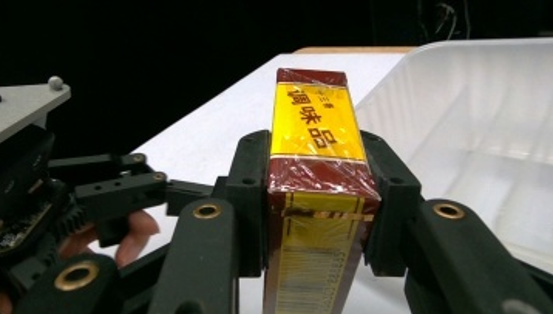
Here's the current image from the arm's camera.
point (x=467, y=23) vs point (x=501, y=44) farther ... Point (x=467, y=23)
point (x=11, y=282) depth estimate ... 0.15 m
sensor-to-point (x=320, y=90) distance ... 0.12 m
point (x=289, y=59) depth (from camera) ... 0.61 m
